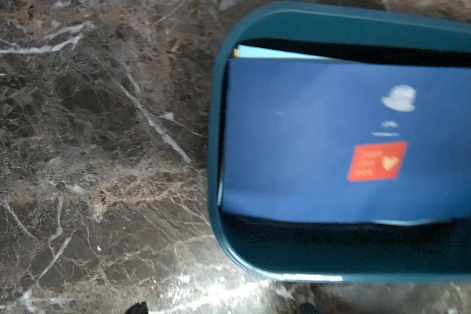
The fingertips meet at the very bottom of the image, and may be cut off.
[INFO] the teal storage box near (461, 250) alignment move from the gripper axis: 189 millimetres to the right, 34 millimetres down
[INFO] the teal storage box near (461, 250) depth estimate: 176 millimetres
